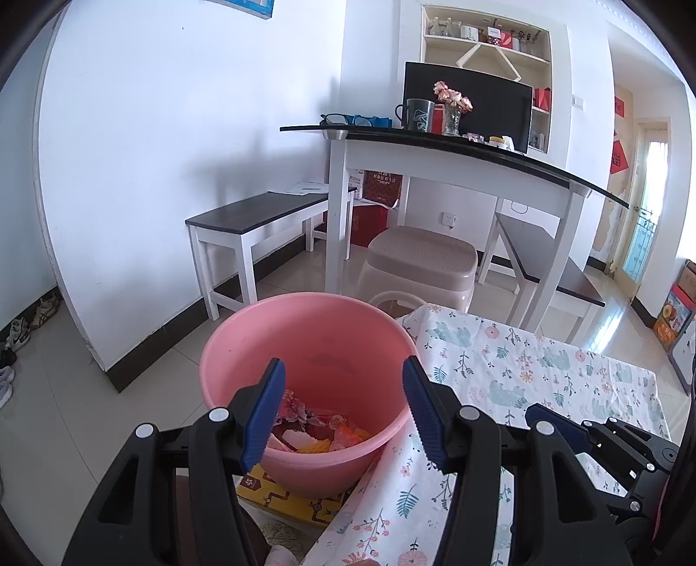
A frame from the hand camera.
The camera sees the spot at pixel <420, 75> at a depth of 1.054 metres.
Taking depth into account, the spot at pixel <378, 131> and the spot at pixel <401, 429> are 0.463 metres apart.
The Euclidean distance from the spot at pixel <355, 220> to the spot at pixel <395, 504> measures 1.727 metres.
The camera sees the spot at pixel <156, 186> at a depth of 0.678 metres.
The distance between the lens and the spot at pixel <378, 131> is 0.417 metres.
From the spot at pixel <420, 75> to the spot at pixel <513, 126> it is 0.569 metres.
